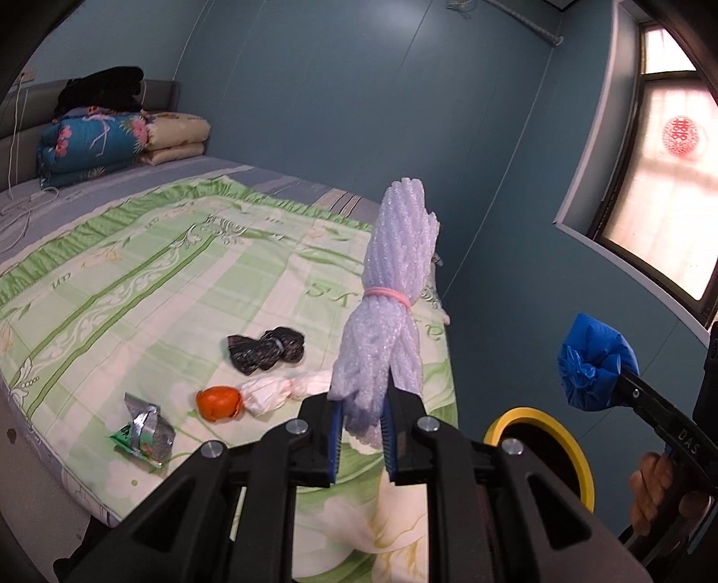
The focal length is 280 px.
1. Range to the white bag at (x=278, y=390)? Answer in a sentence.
Looking through the camera, the white bag at (x=278, y=390) is about 35.6 centimeters away.
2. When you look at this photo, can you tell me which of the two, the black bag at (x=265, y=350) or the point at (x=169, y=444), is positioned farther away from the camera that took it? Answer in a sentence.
Looking at the black bag at (x=265, y=350) and the point at (x=169, y=444), the one further back is the black bag at (x=265, y=350).
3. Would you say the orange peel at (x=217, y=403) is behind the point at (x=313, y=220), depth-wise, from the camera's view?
No
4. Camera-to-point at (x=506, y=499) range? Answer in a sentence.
From the viewpoint of this photo, the point at (x=506, y=499) is 5.0 centimeters away.
